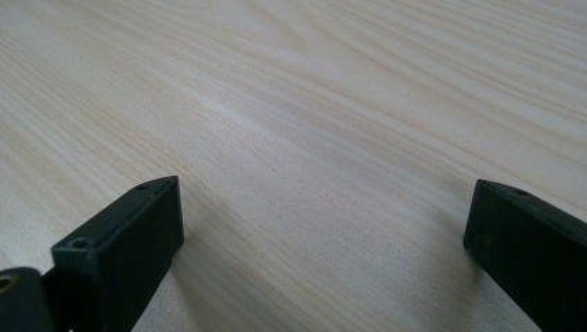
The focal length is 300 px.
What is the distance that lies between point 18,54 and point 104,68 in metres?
0.04

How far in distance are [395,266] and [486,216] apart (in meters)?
0.03

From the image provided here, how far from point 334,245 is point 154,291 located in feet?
0.18

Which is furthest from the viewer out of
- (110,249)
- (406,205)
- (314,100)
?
(314,100)

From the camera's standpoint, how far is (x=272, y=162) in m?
0.11

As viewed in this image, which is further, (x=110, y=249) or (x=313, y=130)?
(x=313, y=130)

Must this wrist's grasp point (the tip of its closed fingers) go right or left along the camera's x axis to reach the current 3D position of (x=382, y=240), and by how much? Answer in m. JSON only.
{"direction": "right", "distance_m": 0.021}

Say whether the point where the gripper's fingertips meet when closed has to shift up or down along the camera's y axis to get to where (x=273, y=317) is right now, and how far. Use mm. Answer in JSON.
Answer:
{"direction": "down", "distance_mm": 38}

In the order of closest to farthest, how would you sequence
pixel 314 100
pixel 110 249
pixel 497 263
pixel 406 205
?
pixel 110 249
pixel 497 263
pixel 406 205
pixel 314 100

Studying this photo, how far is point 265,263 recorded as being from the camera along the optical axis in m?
0.10

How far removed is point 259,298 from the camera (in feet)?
0.30

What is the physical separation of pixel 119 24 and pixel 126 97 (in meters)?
0.05

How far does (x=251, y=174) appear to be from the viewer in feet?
0.36

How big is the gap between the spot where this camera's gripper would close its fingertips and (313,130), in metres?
0.02

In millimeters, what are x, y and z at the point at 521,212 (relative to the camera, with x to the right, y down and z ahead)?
(52, 11, 68)

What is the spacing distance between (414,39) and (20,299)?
159mm

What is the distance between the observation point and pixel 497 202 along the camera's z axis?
74 mm

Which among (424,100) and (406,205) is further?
(424,100)

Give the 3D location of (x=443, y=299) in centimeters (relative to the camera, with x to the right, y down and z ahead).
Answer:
(4.6, 4.1, 9.1)

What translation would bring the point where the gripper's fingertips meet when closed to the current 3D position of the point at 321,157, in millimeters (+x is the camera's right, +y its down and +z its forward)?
(2, -10, 0)

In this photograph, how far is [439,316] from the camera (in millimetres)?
89

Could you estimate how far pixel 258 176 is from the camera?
109 mm

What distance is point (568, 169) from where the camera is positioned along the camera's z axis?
11.0 cm

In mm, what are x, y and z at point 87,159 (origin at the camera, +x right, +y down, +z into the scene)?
(-77, -2, 112)

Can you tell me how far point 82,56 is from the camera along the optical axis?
137 millimetres

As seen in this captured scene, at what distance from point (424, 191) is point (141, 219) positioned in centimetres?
9.0
